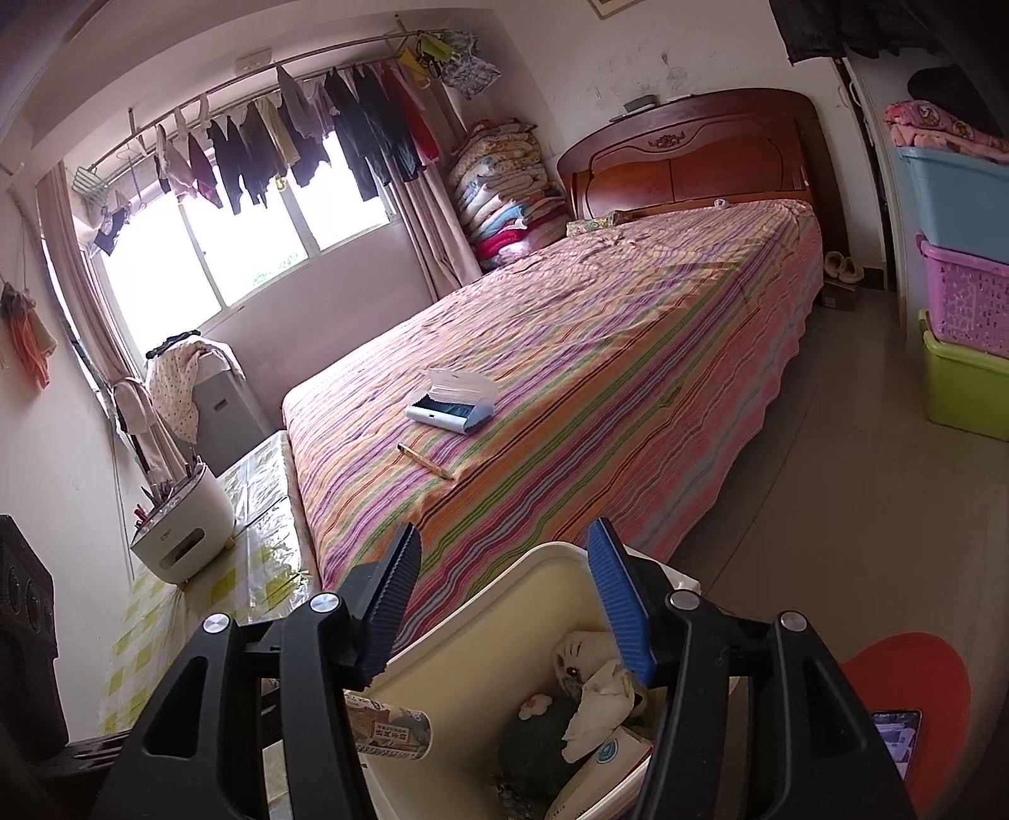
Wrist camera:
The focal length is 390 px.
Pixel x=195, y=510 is 87 mm above the bed.
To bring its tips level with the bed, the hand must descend 122 mm.
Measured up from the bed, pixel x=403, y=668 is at 0 mm.
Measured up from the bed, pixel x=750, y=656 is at 124 mm.
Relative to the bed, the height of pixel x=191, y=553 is 39 mm.
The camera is 212 mm above the bed.
